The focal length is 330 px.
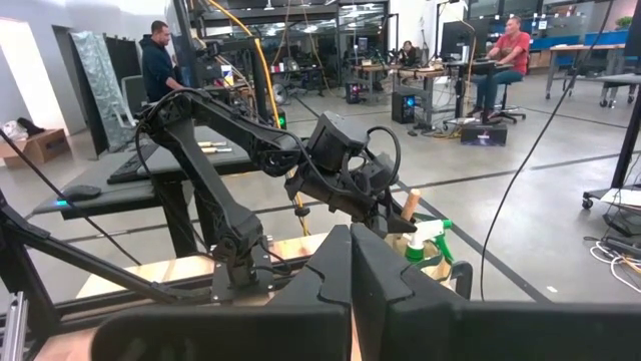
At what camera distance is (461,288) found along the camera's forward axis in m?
0.63

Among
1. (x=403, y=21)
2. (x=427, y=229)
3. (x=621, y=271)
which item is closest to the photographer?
(x=427, y=229)

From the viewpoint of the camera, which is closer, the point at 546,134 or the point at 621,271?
the point at 621,271

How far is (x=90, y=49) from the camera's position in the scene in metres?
4.10

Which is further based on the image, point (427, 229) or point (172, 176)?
point (172, 176)

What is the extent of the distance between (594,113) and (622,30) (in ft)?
4.98

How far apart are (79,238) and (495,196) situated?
11.510 feet

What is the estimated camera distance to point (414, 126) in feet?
15.98

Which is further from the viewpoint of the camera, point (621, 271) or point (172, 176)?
point (621, 271)

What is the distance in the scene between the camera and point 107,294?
0.66 meters

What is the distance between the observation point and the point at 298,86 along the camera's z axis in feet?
21.03

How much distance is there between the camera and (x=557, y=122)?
15.555 feet

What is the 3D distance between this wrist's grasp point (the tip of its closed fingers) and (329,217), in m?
2.60

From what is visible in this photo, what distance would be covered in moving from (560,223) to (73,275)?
3370 mm

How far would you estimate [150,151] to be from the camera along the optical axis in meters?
1.30

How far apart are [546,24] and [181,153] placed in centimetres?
764.3

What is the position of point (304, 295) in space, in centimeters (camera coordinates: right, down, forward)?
(-0.2, 2.1, 6.0)

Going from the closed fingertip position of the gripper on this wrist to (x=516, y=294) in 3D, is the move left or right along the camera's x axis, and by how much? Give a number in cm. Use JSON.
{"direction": "right", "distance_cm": 108.6}

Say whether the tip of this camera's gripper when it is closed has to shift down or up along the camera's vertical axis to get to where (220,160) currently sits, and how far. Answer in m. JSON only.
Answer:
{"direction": "up", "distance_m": 0.090}

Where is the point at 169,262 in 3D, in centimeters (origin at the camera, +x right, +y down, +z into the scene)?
(-35.5, 19.1, 77.5)

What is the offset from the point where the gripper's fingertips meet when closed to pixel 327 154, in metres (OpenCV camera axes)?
(0.003, -0.059, 0.361)

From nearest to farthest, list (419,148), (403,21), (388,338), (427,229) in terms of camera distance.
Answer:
(388,338)
(427,229)
(419,148)
(403,21)

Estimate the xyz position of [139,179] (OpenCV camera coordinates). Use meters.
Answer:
(-0.625, -0.010, 1.134)

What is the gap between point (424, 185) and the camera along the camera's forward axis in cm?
312.2

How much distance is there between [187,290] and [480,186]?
296.9 centimetres

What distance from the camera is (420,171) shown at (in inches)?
135.46

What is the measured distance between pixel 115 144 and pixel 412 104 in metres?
4.37
